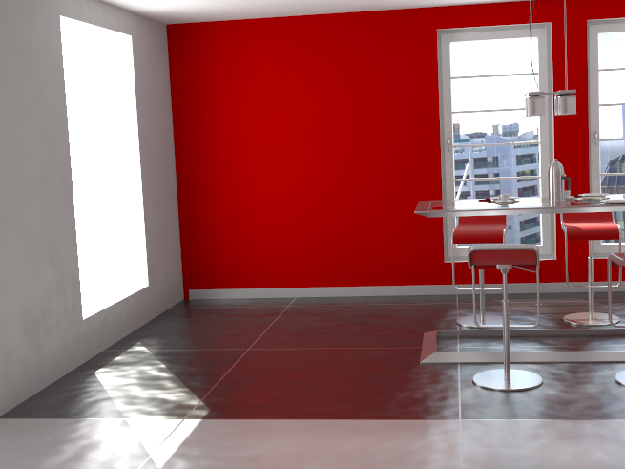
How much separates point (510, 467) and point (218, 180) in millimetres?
4825

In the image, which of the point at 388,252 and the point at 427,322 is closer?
the point at 427,322

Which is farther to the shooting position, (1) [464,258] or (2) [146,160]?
(1) [464,258]

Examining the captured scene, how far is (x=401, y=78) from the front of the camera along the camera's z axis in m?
7.60

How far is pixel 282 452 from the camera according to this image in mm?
4123

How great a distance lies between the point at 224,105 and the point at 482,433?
459 cm

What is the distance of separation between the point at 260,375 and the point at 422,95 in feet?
10.9

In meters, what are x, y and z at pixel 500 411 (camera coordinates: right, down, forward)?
(1.01, 0.95, 4.54)

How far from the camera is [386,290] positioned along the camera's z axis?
7843mm

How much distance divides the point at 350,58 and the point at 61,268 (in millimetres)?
3347

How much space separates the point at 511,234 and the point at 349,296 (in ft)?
5.26

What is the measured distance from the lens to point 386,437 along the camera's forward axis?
13.9 feet

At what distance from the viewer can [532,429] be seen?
4.24 m

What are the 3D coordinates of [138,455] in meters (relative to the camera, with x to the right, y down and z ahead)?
(-0.85, 1.08, 4.19)

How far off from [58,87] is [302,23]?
2.71 meters

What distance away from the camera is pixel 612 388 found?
15.8 ft

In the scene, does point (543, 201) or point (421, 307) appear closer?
point (543, 201)

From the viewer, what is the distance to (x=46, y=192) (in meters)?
5.52

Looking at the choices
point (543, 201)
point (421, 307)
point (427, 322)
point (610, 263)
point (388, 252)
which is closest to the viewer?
point (610, 263)

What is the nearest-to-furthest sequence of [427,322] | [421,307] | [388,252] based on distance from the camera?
[427,322]
[421,307]
[388,252]

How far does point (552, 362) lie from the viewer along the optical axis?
5386 mm

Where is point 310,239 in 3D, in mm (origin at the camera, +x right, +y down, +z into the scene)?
(-17, 44, 7918)

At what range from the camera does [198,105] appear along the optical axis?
7933mm
